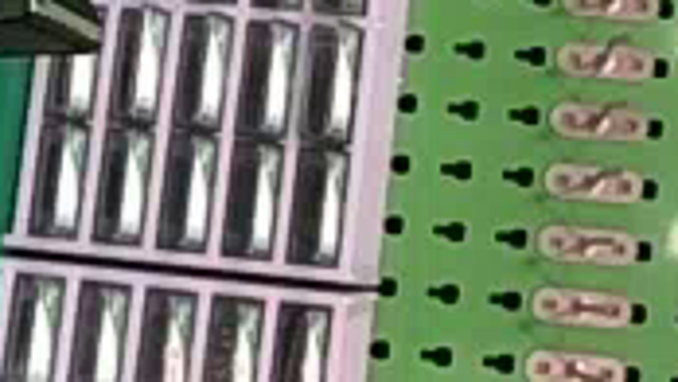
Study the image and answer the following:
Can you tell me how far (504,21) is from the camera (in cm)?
67.6

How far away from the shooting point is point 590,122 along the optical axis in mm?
653

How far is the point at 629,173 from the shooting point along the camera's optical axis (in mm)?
643

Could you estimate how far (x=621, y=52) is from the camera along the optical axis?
657 millimetres

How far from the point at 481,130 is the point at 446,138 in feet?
0.094

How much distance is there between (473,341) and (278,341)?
0.194 m

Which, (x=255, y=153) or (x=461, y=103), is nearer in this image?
(x=255, y=153)

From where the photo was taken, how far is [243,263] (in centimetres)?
53.0

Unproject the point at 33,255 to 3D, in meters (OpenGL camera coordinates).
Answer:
(-0.190, -0.042, -0.561)

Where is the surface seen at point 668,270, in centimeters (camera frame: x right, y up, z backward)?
(25.8, -6.2, -62.9)

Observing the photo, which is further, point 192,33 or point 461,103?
point 461,103

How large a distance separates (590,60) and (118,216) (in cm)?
37.4

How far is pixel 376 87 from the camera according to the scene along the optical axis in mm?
556

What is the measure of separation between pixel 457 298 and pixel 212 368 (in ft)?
0.726

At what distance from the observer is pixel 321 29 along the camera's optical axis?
54.2 cm

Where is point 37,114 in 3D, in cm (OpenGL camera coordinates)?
(-18.6, 4.7, -56.4)

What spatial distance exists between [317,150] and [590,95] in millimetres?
251

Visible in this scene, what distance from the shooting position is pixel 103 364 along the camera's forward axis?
530 mm

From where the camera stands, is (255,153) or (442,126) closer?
(255,153)

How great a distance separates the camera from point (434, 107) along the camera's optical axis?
0.676 meters

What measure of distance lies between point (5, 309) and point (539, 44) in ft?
1.404
